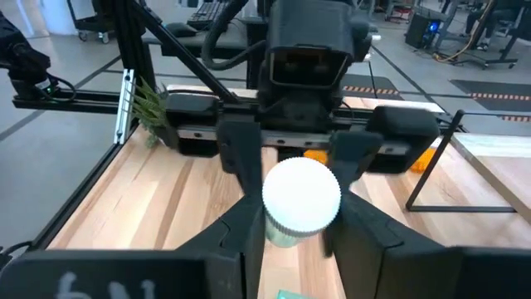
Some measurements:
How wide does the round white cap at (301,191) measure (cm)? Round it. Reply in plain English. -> Something like 3 cm.
